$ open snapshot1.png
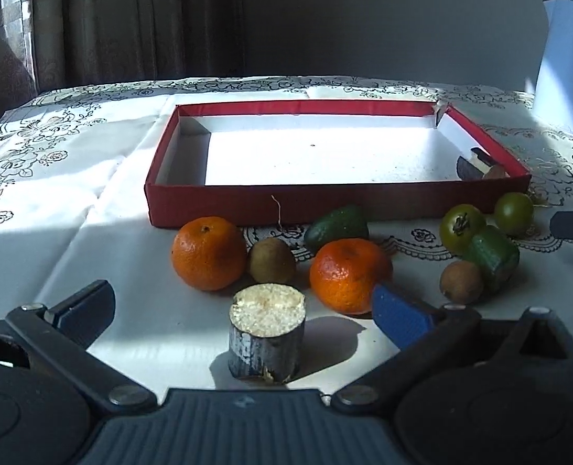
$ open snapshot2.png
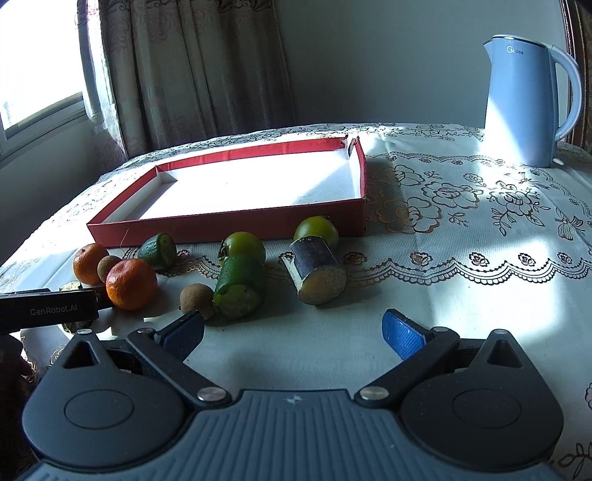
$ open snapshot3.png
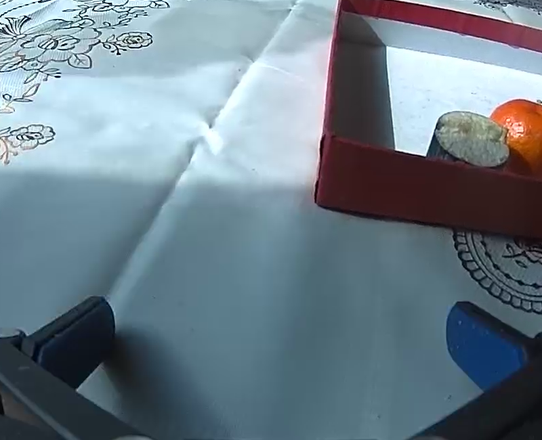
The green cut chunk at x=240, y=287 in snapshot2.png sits 16.7 cm from the camera.
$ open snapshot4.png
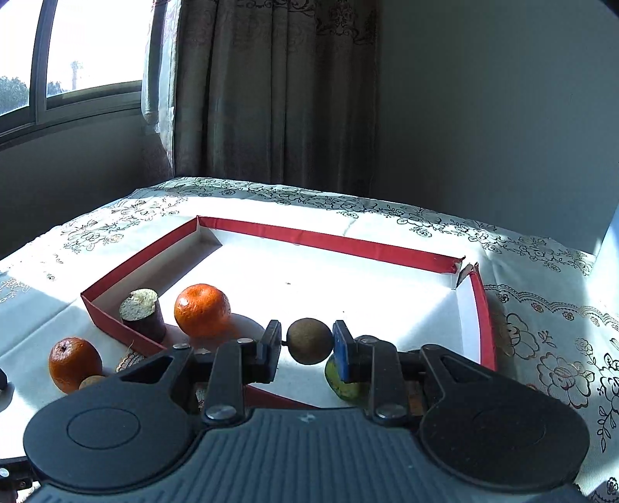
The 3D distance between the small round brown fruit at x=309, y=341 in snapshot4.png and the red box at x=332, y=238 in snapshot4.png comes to 19.3 cm.
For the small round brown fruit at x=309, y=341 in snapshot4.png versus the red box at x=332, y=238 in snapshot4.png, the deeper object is the red box.
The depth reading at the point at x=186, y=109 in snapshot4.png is 63.9 cm.
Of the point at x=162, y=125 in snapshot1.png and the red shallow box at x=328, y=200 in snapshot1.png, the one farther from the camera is the point at x=162, y=125 in snapshot1.png.
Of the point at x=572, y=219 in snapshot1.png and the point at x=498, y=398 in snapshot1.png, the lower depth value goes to the point at x=498, y=398 in snapshot1.png.
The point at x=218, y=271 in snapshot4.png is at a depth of 29.7 cm.
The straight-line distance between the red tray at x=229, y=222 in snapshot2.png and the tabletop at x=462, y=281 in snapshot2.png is 19.6 cm.
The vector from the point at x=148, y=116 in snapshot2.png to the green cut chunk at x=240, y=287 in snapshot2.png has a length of 82.5 cm.
